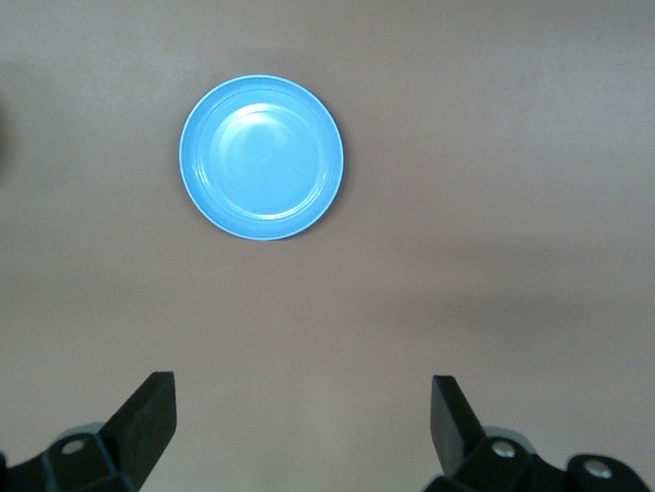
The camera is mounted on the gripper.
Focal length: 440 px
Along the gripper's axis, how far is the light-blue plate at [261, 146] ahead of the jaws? around 39.2 centimetres
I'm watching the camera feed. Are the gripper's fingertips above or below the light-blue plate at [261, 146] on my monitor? below
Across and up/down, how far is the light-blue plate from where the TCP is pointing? left by 7.7 centimetres, up by 11.2 centimetres
